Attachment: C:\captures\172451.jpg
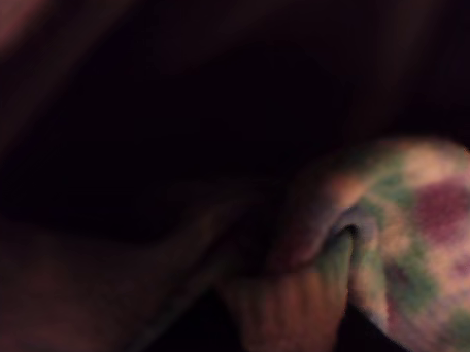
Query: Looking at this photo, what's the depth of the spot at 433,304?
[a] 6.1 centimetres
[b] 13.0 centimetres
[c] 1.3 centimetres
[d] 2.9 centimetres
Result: [b] 13.0 centimetres
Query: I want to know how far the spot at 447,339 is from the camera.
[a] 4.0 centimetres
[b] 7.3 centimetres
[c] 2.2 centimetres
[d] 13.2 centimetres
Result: [d] 13.2 centimetres
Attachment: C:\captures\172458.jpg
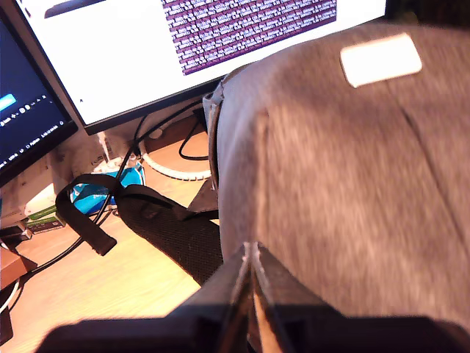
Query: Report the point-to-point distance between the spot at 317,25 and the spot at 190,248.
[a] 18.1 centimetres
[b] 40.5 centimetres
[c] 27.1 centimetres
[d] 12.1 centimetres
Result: [b] 40.5 centimetres
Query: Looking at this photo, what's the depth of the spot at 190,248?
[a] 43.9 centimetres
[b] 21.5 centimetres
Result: [a] 43.9 centimetres
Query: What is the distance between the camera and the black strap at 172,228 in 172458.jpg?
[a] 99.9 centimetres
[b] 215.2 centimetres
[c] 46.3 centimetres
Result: [c] 46.3 centimetres
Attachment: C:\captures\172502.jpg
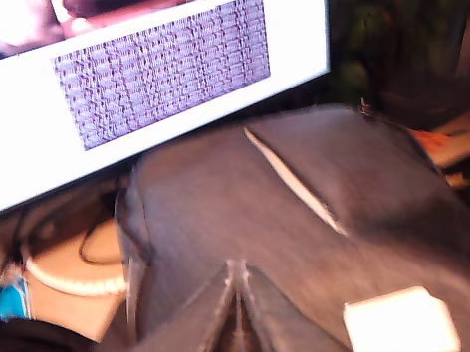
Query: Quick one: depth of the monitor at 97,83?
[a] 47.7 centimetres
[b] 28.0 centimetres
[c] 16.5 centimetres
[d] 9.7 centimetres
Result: [a] 47.7 centimetres
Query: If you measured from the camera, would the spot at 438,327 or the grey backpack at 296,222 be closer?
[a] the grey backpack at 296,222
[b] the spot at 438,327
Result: [b] the spot at 438,327
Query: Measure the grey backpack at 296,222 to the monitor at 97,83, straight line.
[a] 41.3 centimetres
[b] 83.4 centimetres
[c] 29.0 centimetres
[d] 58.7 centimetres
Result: [c] 29.0 centimetres
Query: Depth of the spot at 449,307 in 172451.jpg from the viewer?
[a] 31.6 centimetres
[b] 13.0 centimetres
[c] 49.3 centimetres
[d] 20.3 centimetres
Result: [b] 13.0 centimetres
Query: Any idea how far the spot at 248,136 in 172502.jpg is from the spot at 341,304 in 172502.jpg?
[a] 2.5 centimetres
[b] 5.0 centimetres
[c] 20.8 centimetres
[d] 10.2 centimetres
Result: [c] 20.8 centimetres
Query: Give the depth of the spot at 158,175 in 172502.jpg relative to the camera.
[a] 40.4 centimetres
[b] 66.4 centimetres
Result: [a] 40.4 centimetres
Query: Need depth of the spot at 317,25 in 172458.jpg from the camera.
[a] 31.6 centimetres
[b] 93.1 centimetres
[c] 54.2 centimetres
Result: [c] 54.2 centimetres
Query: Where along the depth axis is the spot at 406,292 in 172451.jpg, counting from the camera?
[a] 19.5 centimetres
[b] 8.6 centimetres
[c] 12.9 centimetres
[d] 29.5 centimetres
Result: [c] 12.9 centimetres
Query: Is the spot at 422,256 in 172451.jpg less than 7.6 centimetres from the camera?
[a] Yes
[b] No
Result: [b] No
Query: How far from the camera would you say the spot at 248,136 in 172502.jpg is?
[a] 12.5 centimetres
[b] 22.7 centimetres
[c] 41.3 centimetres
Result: [c] 41.3 centimetres
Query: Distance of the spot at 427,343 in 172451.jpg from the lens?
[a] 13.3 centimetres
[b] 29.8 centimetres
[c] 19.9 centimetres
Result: [a] 13.3 centimetres
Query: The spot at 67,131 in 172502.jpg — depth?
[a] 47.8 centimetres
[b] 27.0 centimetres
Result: [a] 47.8 centimetres
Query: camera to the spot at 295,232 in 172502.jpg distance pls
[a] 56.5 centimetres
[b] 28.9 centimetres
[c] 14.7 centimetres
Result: [b] 28.9 centimetres
